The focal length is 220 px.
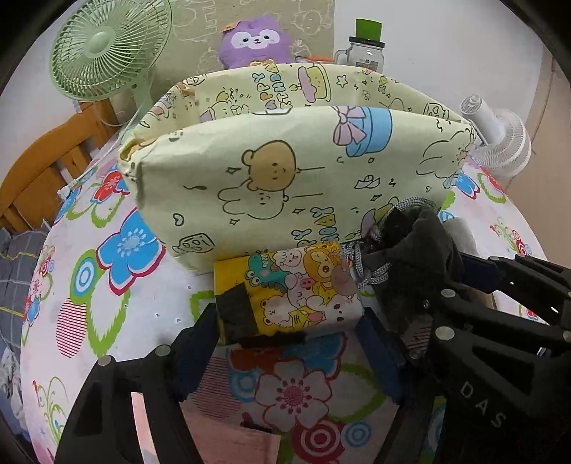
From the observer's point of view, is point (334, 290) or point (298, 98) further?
point (298, 98)

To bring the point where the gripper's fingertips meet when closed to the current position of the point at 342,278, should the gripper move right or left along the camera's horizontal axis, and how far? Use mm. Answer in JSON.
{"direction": "right", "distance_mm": 29}

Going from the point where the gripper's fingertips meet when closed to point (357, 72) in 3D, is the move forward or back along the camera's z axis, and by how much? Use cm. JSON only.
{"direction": "forward", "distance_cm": 3.5}

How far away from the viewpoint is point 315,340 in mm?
118

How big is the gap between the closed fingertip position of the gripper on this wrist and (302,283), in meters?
0.026

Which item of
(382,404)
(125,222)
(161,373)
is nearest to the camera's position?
(161,373)

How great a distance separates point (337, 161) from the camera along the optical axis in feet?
0.268

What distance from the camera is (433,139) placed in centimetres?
8.2

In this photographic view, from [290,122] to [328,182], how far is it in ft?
0.110

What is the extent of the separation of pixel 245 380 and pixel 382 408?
0.264 ft

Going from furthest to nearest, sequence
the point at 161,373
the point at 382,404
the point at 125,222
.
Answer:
the point at 125,222 → the point at 382,404 → the point at 161,373

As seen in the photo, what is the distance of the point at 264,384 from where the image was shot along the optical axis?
10.4 cm

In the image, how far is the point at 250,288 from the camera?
0.367 ft

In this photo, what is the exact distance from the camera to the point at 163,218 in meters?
0.085

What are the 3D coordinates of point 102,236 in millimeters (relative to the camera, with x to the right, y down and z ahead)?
(-192, -13, 167)

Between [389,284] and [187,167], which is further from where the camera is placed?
[389,284]

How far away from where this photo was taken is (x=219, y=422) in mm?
89

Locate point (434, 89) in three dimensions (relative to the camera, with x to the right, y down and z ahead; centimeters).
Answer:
(46.3, -50.6, 43.3)

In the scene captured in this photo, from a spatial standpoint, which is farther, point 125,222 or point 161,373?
point 125,222

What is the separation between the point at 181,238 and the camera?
0.099 metres

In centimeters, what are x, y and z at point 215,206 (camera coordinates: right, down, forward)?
(-3.1, -1.8, 8.8)

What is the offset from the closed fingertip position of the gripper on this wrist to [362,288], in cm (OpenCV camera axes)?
(4.8, -0.9, 0.3)

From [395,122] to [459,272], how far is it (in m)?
0.086

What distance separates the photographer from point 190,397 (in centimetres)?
9.7

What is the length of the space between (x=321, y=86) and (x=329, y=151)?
0.161 m

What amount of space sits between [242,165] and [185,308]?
0.103m

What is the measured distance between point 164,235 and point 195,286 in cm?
5.3
